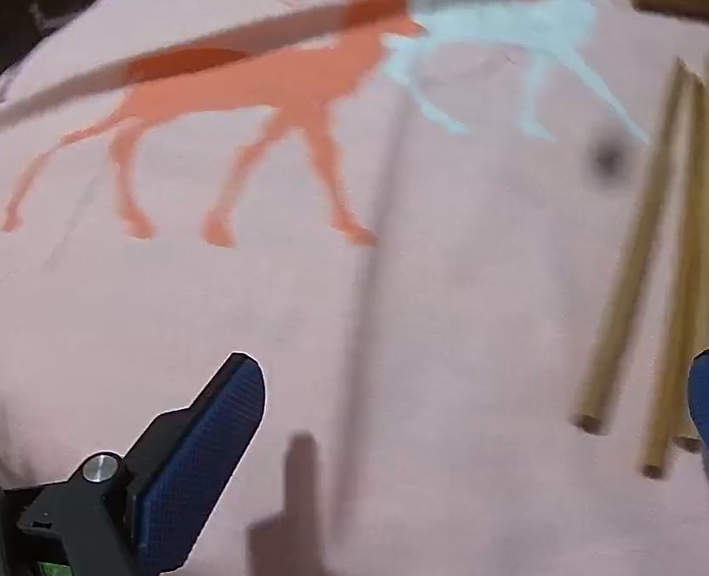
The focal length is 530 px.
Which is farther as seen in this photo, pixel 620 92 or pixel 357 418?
pixel 620 92

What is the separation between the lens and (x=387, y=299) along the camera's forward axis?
157mm

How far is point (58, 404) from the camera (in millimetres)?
147

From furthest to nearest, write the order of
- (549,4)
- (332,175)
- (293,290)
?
(549,4) → (332,175) → (293,290)

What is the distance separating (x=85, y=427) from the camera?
0.14m

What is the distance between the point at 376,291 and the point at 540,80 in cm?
13.6

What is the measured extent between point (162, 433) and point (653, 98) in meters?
0.24

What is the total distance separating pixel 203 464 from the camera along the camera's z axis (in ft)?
0.31

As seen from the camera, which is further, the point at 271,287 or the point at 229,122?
the point at 229,122

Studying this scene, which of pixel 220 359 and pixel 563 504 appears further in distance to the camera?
pixel 220 359

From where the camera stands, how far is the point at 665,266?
14.9 cm

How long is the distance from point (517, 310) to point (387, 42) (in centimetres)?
16.8

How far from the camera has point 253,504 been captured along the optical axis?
12.5 centimetres

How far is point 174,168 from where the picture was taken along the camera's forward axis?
0.21 m

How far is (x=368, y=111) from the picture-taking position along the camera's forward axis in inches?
8.44

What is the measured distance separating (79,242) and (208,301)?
69 millimetres

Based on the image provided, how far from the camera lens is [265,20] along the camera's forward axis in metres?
0.25

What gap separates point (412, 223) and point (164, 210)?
0.10 m

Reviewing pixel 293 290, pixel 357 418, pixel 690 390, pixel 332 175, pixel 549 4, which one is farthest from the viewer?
pixel 549 4

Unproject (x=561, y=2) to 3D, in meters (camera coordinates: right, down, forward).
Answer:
(0.120, -0.172, 0.264)

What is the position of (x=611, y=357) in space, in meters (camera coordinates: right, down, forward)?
(0.071, 0.022, 0.134)

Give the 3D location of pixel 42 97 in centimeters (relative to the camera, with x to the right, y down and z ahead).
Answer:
(-18.9, -9.8, 25.2)

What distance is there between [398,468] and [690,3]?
1.040ft
